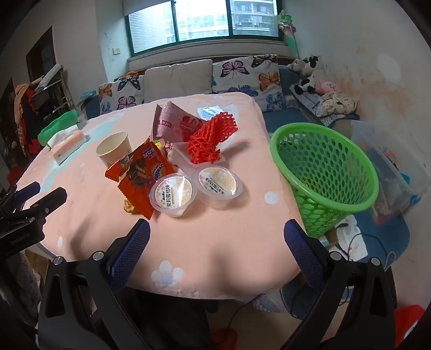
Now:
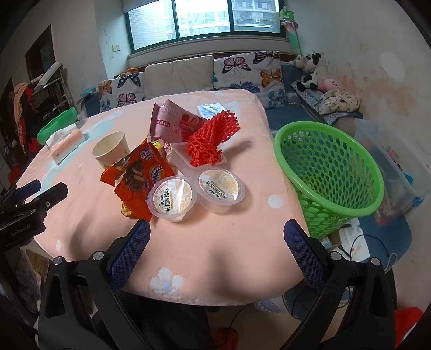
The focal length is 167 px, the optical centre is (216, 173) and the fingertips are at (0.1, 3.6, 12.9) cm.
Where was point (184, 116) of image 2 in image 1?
[184, 118]
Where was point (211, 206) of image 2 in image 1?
[210, 202]
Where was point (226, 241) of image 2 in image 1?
[224, 235]
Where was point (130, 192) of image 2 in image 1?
[133, 188]
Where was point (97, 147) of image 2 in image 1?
[101, 147]
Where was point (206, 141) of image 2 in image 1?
[206, 141]
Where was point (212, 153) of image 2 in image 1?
[211, 151]
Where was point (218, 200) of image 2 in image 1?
[216, 195]
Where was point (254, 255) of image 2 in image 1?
[251, 249]
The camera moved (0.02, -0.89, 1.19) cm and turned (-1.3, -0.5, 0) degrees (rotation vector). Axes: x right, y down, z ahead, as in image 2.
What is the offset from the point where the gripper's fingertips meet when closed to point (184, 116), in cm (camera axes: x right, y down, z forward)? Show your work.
Match in image 1: (184, 118)
Lens distortion: small
With the camera's turn undone = (184, 118) rotated by (1.3, 0.5, 0) degrees = (185, 114)
Parallax in y = 114 - 116 = -2 px, too small to triangulate
Depth by eye ~ 24.9 cm
Right of the camera ~ -5.1 cm
Down from the camera ~ -9.0 cm
From the fingertips = (right, down, depth) - fingertips = (-5.1, -9.0, 24.9) - (0.1, 3.6, 12.9) = (-5.2, -12.6, 12.0) cm
Between the fingers? no
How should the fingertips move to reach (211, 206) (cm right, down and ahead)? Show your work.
Match in image 1: (210, 202)
Lens distortion: small
With the camera's turn undone = (210, 202) rotated by (1.3, 0.5, 0) degrees = (211, 198)
Parallax in y = 198 - 206 = -8 px, too small to triangulate
Depth by eye ~ 20.6 cm
Right of the camera = (x - centre x) * depth / focal length = (211 - 216) * 20.6 / 167 = -0.6 cm
Down from the camera = (y - centre y) * depth / focal length = (206 - 173) * 20.6 / 167 = 4.1 cm
From the fingertips = (right, down, depth) - fingertips = (-0.6, 4.1, 20.6) - (0.1, 3.6, 12.9) = (-0.7, 0.5, 7.7) cm
Between the fingers? no
